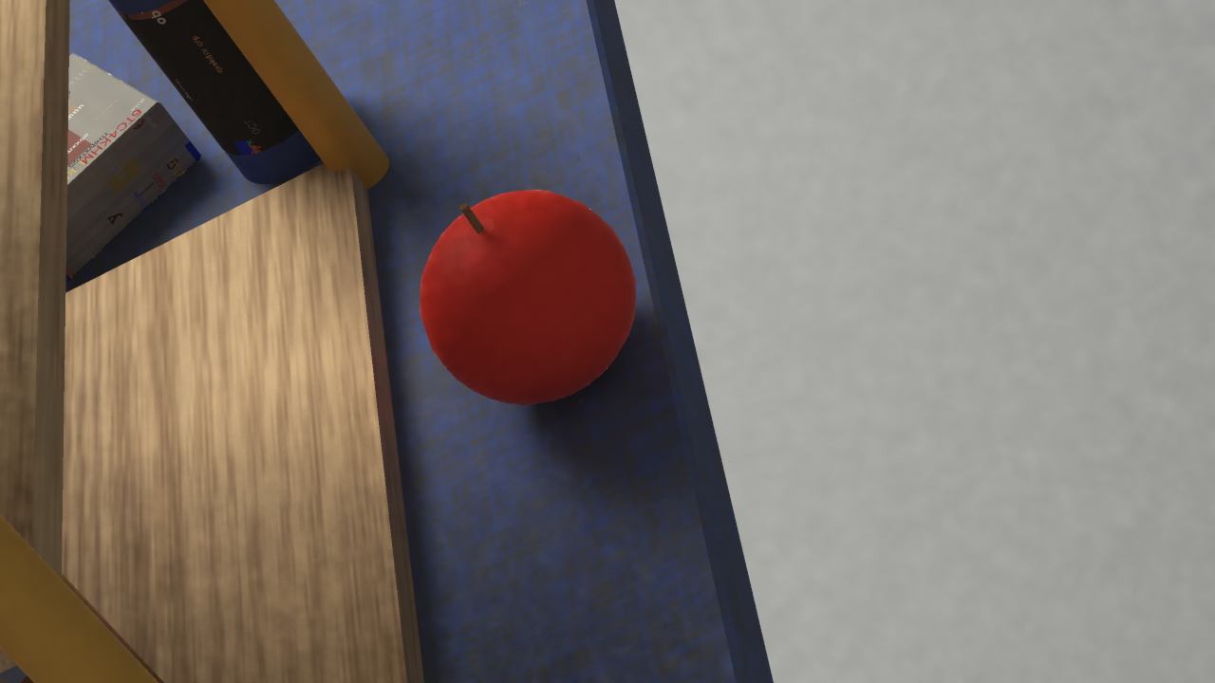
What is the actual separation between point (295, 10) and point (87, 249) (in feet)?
0.414

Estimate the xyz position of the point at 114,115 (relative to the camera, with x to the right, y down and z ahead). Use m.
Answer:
(-0.177, -0.081, 1.068)

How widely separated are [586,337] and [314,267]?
151 mm

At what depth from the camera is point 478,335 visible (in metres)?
0.856

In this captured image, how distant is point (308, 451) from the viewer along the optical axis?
0.913 meters

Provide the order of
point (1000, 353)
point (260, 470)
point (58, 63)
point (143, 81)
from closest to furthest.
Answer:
1. point (58, 63)
2. point (260, 470)
3. point (143, 81)
4. point (1000, 353)

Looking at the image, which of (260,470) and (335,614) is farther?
(260,470)

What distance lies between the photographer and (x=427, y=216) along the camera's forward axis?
987 millimetres

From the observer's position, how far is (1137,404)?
6.775 feet

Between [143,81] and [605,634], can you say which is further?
[143,81]

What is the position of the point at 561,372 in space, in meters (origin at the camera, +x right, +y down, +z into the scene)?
(-0.013, 0.009, 0.862)

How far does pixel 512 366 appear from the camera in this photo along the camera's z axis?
0.858 m

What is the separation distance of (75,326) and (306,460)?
0.148m

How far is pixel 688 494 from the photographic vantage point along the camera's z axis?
83.7 centimetres

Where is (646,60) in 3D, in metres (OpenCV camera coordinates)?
(0.035, -0.248, 2.618)

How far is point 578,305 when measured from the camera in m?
0.854

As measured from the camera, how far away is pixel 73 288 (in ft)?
3.473

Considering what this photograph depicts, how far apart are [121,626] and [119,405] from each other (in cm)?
10.3

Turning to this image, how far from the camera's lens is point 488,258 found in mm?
856

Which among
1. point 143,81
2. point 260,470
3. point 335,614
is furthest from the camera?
point 143,81

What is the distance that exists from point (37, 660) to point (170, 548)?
0.299 meters

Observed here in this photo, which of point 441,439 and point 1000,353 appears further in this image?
point 1000,353

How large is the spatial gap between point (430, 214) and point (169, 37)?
108mm
